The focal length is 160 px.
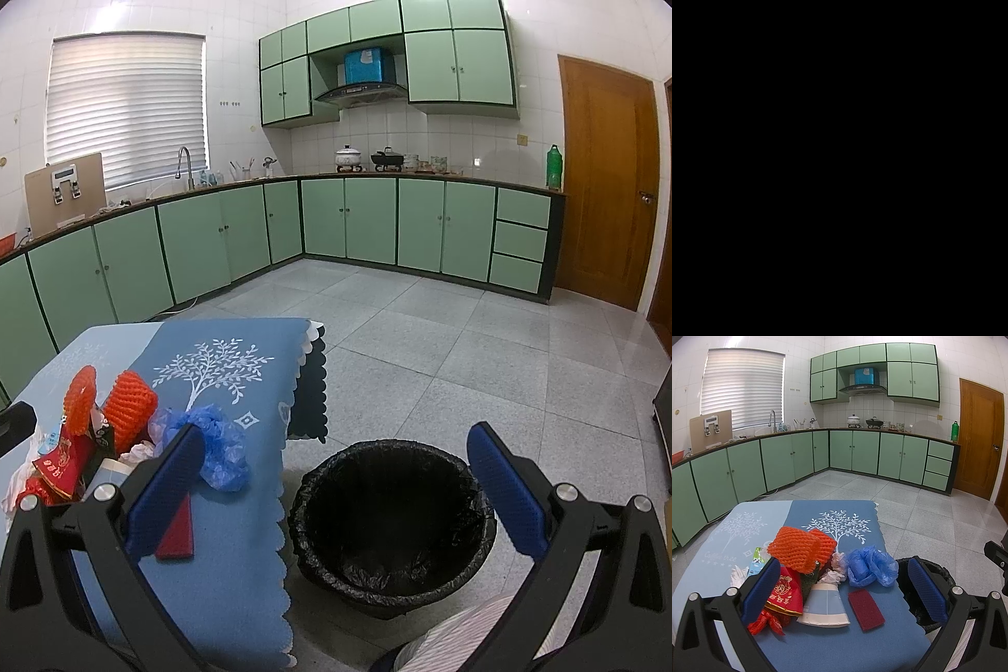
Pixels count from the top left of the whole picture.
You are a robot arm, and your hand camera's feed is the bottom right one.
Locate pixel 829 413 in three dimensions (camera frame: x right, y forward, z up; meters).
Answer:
(-0.224, 2.940, 1.907)

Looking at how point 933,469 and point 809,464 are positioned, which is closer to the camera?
point 933,469

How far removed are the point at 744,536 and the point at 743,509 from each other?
0.19 m

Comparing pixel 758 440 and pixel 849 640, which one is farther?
pixel 758 440

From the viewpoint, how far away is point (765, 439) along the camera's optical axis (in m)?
1.64

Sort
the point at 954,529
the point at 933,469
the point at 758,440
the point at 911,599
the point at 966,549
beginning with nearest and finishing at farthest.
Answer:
the point at 911,599 → the point at 966,549 → the point at 954,529 → the point at 758,440 → the point at 933,469

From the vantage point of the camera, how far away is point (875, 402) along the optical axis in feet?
7.82

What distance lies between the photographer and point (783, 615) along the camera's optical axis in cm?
20.8

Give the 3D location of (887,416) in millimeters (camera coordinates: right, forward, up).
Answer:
(815, 2389, 1540)

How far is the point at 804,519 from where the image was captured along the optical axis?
20.24 inches

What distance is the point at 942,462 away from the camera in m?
1.77

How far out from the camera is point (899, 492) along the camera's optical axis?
77.89 inches

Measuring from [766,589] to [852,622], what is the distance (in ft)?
0.72

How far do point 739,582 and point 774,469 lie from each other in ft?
6.06

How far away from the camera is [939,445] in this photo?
5.605ft

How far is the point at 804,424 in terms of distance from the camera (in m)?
2.67

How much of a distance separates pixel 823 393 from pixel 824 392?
4.1 centimetres
